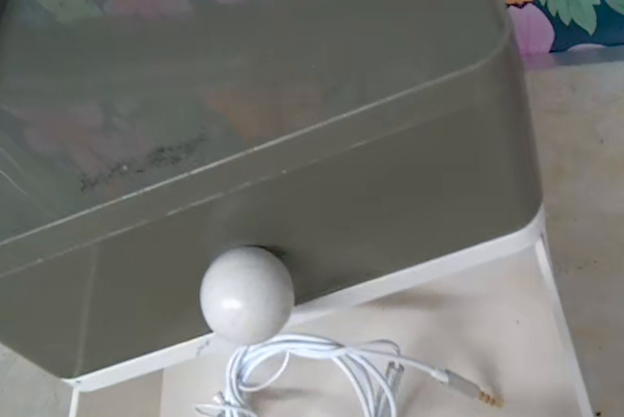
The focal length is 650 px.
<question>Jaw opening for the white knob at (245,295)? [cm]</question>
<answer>2.7 cm</answer>
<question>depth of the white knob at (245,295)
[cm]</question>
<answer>18.9 cm</answer>
